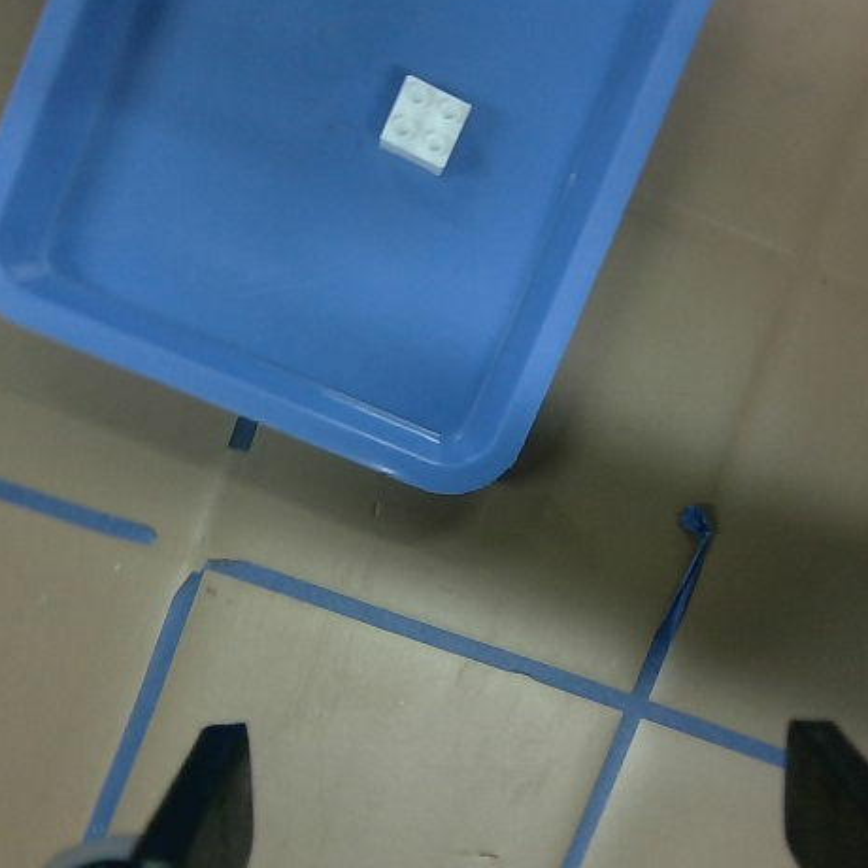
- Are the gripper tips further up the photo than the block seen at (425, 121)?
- no
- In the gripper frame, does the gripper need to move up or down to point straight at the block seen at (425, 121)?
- up
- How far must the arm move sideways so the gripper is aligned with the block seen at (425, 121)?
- 2.7 cm left
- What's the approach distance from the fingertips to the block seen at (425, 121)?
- 26.0 cm
